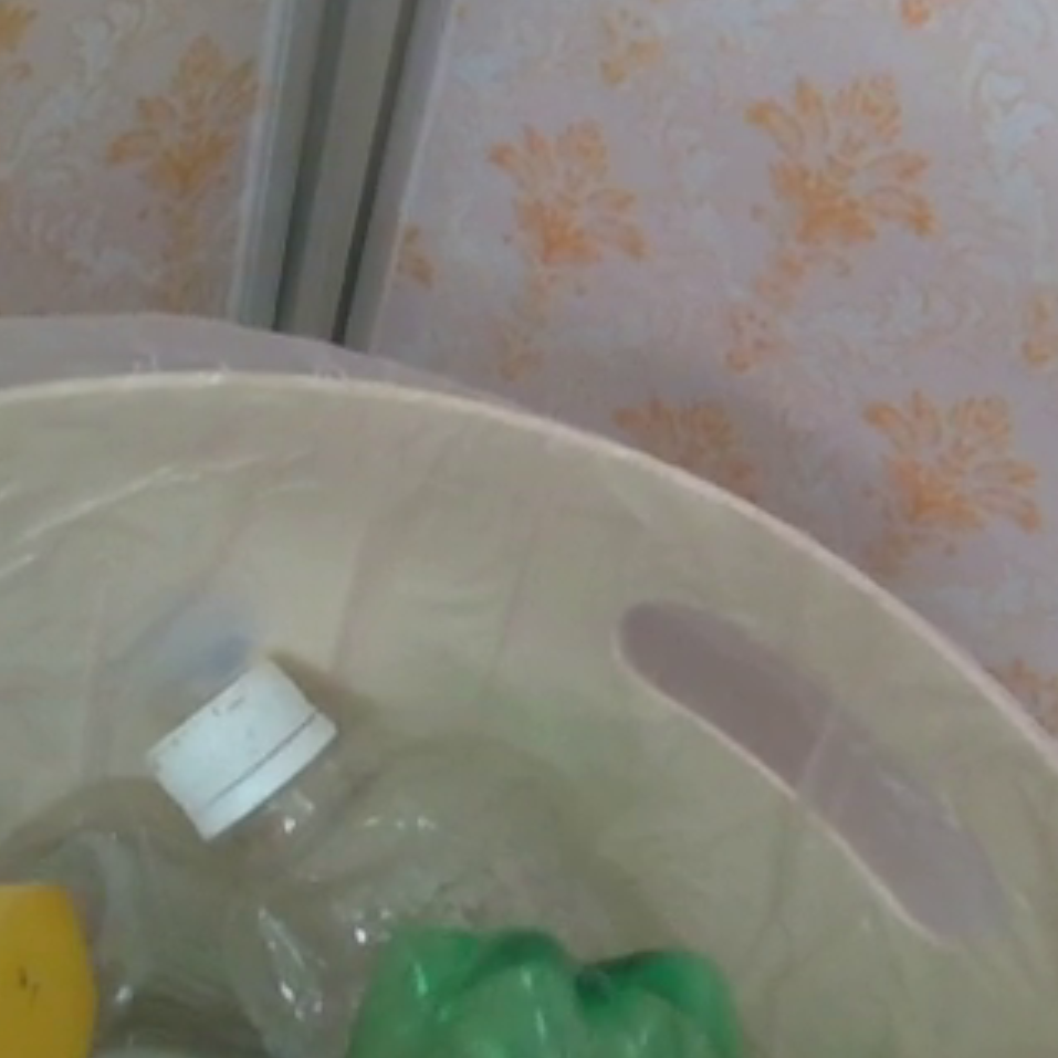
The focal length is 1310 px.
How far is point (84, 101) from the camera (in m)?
0.336
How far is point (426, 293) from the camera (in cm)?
45.8
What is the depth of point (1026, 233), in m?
0.337
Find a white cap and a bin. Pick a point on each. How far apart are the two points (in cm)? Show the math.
White cap: at (237, 744), depth: about 24.6 cm
Bin: at (983, 761), depth: about 22.3 cm
Offset in the image plane: about 13.6 cm
Depth offset = 24.6 - 22.3 = 2.3 cm
Distance = sqrt(offset in the image plane^2 + depth offset^2) = sqrt(13.6^2 + 2.3^2) = 13.8 cm
